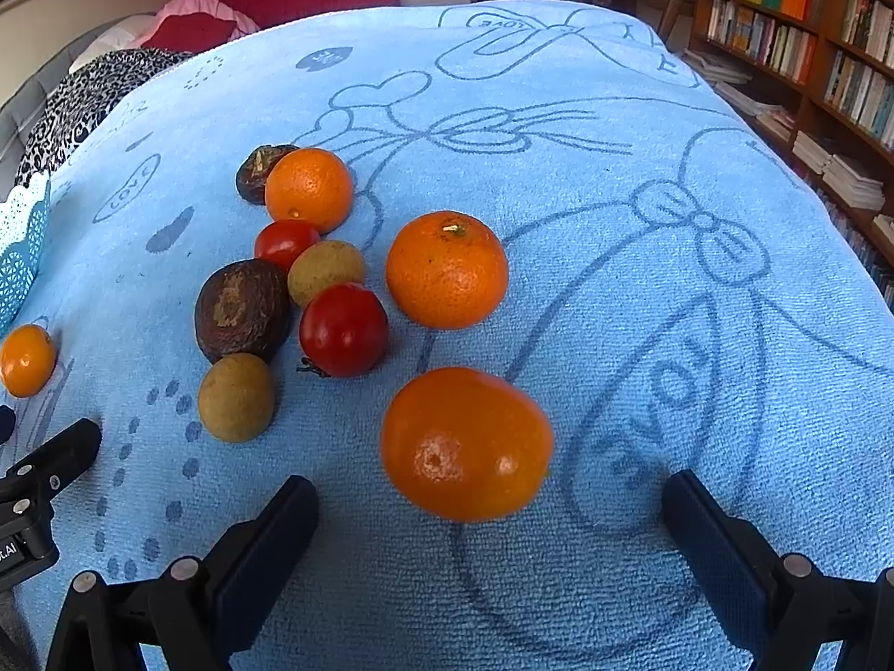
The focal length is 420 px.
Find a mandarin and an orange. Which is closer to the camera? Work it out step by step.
Mandarin: pixel (310, 186), depth ≈ 14.8 cm
Orange: pixel (465, 445), depth ≈ 8.6 cm
Depths: 8.6 < 14.8
Answer: orange
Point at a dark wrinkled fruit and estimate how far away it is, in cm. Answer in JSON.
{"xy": [241, 310], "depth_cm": 12.3}
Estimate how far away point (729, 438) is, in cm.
11.2
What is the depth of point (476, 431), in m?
0.087
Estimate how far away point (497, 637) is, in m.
0.084
